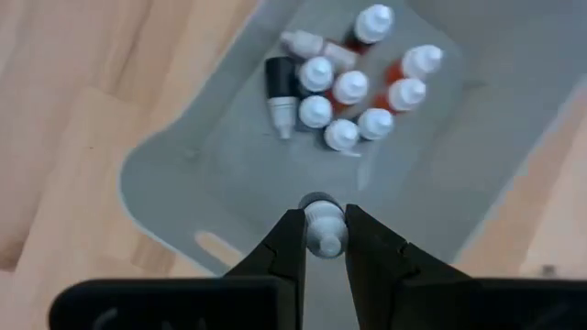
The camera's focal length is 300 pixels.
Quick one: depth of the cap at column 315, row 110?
17.4 cm.
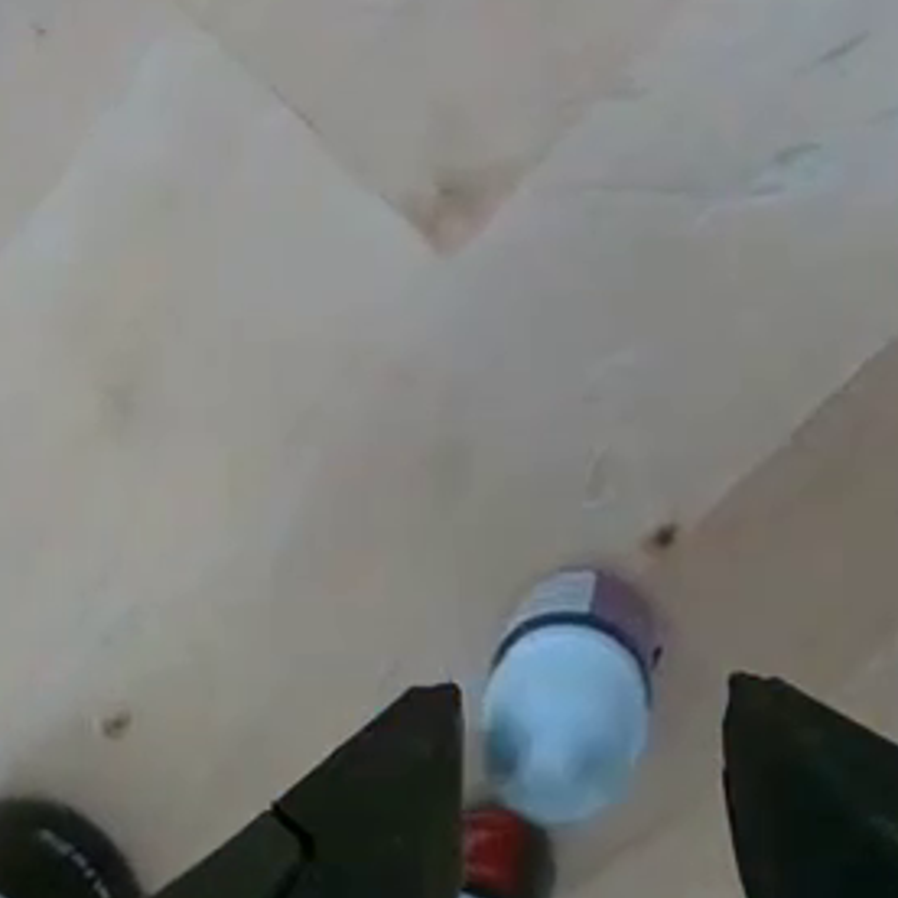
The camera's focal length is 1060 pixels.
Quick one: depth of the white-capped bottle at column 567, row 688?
11.3 cm.
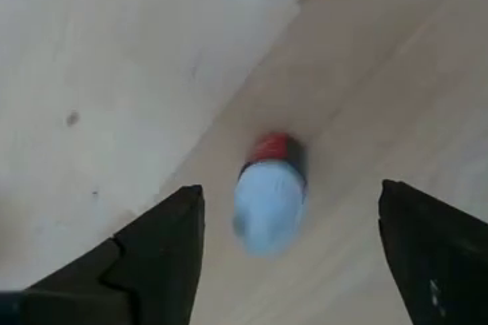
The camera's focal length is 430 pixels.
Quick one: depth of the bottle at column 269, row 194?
11.1 cm.
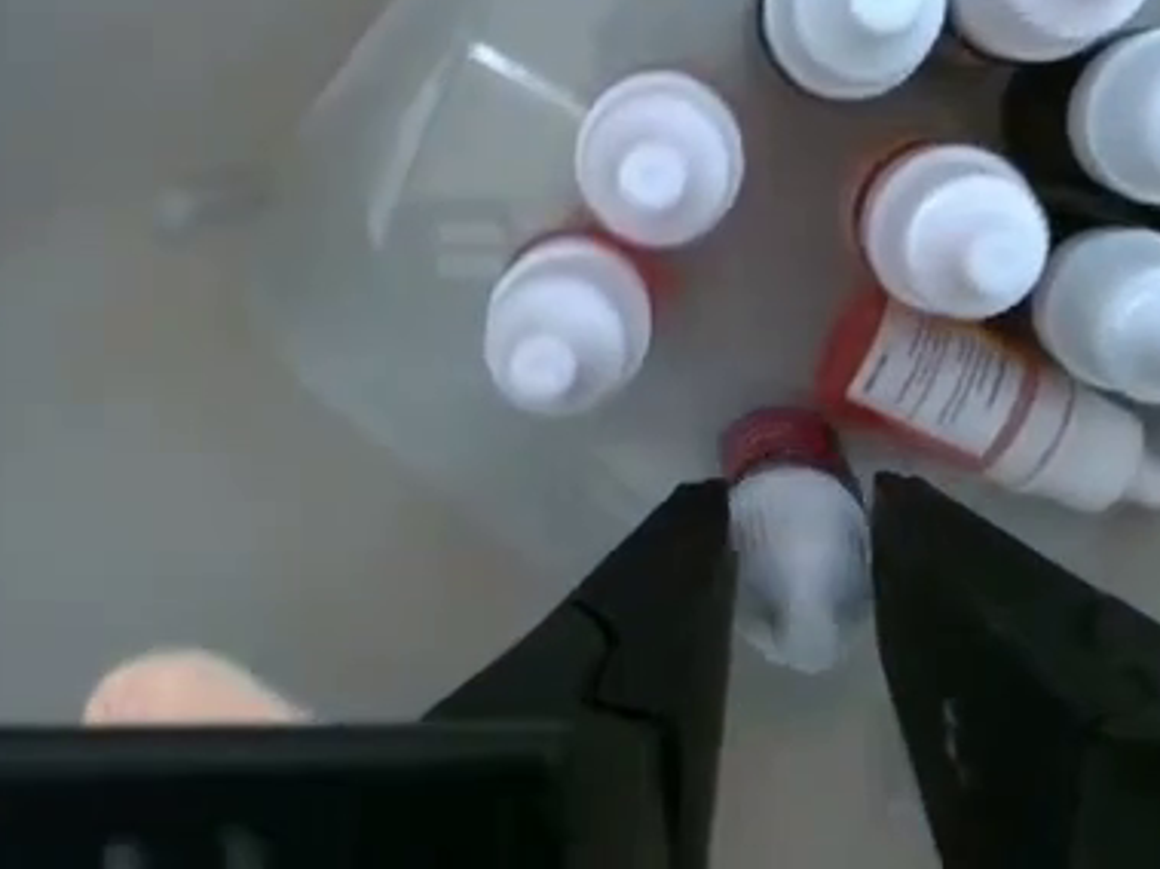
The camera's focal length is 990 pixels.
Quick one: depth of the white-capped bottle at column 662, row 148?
9.7 cm.
